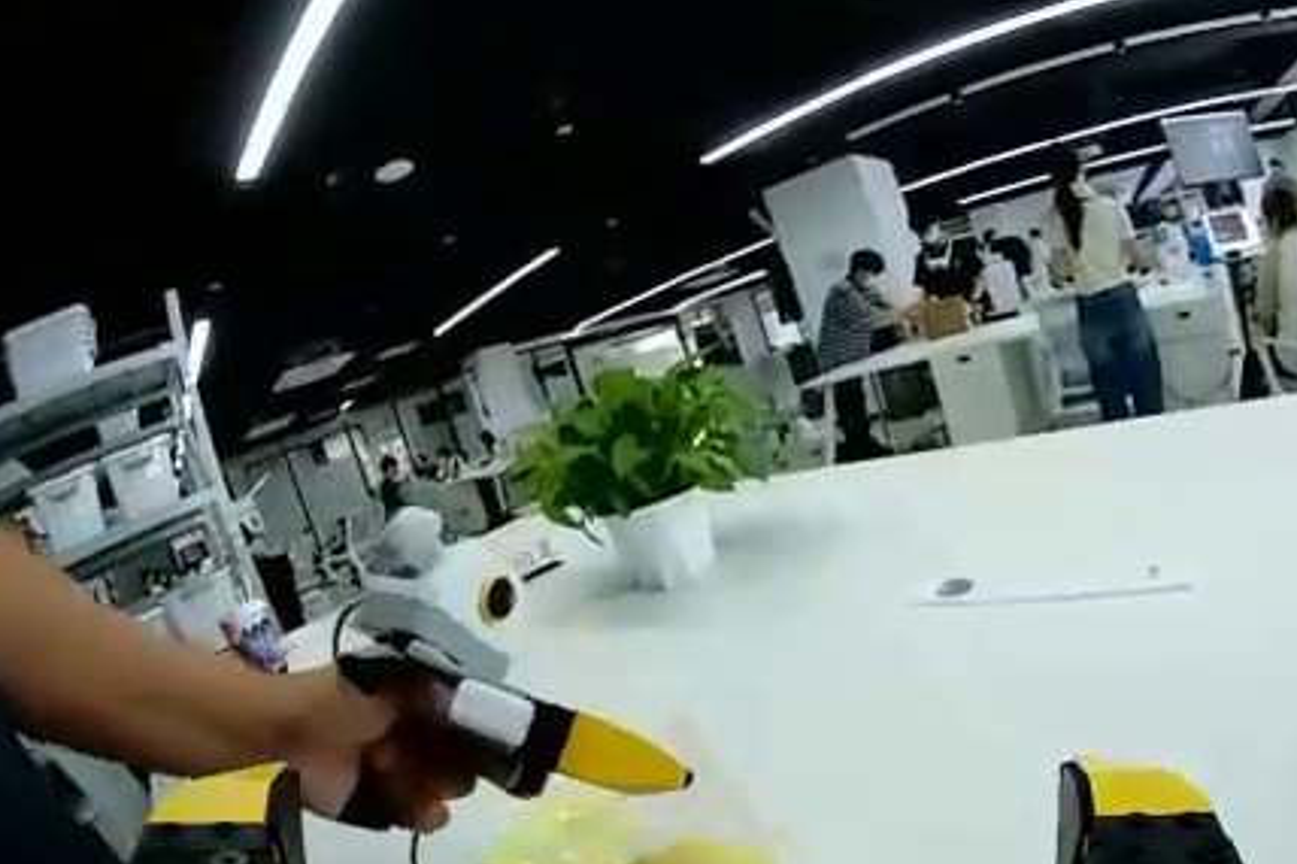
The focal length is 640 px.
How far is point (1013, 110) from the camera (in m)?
4.60
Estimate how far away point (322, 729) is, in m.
0.25
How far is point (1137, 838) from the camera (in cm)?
6.5
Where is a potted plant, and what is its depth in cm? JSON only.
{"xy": [646, 444], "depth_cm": 86.4}
